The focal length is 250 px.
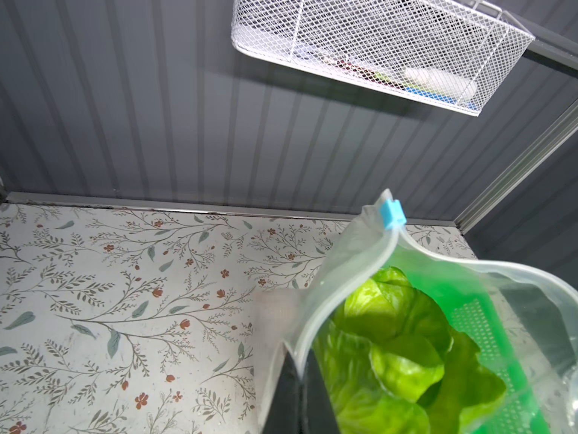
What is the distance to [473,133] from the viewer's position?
0.580 m

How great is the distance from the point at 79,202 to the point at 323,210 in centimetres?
55.1

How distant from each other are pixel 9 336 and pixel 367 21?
62.1 cm

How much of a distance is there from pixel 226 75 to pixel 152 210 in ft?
1.011

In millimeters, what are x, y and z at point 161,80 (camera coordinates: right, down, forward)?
(-206, -208, 423)

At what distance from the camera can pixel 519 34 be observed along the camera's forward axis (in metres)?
0.320

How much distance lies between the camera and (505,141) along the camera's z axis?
0.612 meters

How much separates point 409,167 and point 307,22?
0.456m

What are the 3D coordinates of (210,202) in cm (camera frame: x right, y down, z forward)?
(-19.0, -3.2, 62.8)

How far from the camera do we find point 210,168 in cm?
55.9

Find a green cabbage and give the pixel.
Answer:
[398,345]

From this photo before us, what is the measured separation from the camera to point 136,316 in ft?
1.373

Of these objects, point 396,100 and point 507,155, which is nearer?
point 396,100

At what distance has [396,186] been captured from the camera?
67.8 centimetres

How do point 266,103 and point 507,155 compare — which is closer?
point 266,103

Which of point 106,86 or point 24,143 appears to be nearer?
point 106,86

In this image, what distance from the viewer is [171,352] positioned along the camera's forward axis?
1.305ft

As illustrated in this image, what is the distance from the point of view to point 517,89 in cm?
51.6
